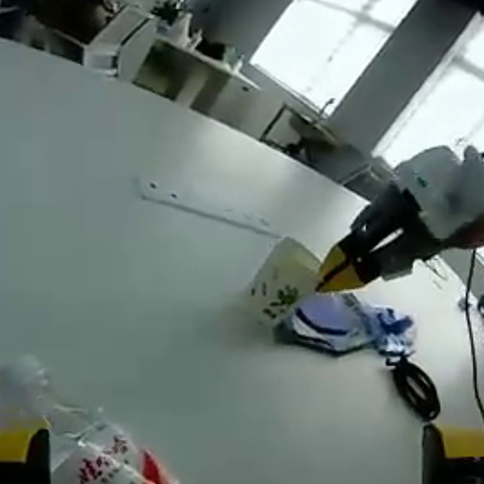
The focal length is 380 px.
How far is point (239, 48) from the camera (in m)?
4.636
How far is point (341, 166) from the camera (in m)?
1.791
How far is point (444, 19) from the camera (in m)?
2.449
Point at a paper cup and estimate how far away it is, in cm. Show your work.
Position in the image: (288, 277)
Edges: (252, 310), (310, 252)
Size in the image = √((310 - 252)² + (310 - 252)²) = 82 px
Actual size ≈ 8.6 cm
Depth = focal length · actual size / size in the image = 380 · 8.6 / 82 = 39.9 cm
